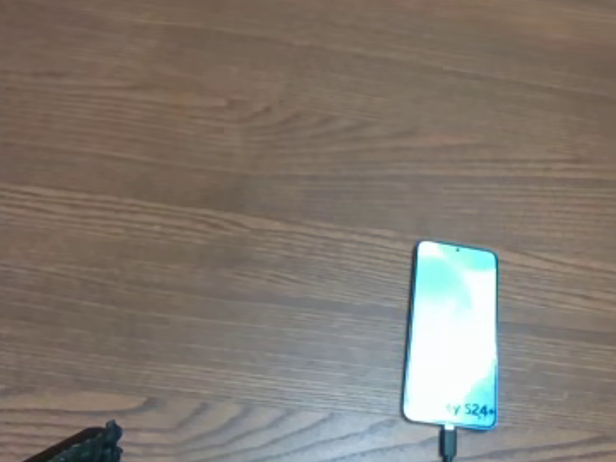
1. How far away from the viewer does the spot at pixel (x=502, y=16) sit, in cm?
That's 64.3 cm.
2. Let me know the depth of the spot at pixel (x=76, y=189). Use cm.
The spot at pixel (x=76, y=189) sits about 49.6 cm away.
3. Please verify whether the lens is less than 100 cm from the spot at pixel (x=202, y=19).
Yes
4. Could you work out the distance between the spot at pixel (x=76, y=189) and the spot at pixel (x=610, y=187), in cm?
That's roughly 50.3 cm.
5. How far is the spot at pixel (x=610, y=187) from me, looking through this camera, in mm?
The depth is 539 mm.
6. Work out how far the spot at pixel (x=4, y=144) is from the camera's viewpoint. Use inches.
The spot at pixel (x=4, y=144) sits about 20.2 in away.
